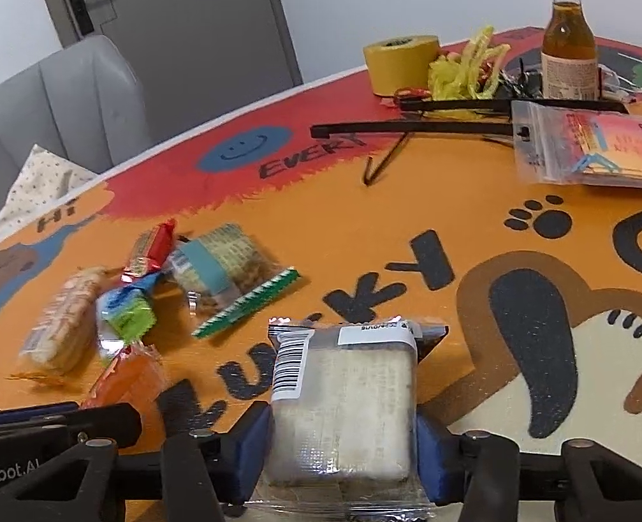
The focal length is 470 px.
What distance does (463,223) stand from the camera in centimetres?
26.6

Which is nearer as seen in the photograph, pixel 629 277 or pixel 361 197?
pixel 629 277

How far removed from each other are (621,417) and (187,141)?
1.598 ft

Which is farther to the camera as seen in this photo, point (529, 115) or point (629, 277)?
point (529, 115)

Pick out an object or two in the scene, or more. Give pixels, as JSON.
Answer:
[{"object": "clear-wrapped pale cake block", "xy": [343, 397]}]

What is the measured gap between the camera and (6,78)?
1.44m

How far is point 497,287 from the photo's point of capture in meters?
0.22

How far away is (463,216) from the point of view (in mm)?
270

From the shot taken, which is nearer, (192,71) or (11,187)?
(11,187)

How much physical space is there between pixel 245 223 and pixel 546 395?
225mm

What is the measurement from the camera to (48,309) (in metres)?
0.27

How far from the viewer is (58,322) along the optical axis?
25.1 cm

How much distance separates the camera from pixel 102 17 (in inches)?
59.18

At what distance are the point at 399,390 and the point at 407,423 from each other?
0.034ft

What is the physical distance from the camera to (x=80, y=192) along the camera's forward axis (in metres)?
0.49

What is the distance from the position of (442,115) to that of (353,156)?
0.09 m

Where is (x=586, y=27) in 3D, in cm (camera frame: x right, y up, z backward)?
(21.3, 19.7, -31.4)

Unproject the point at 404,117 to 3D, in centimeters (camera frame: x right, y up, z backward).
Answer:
(7.3, 12.9, -41.0)
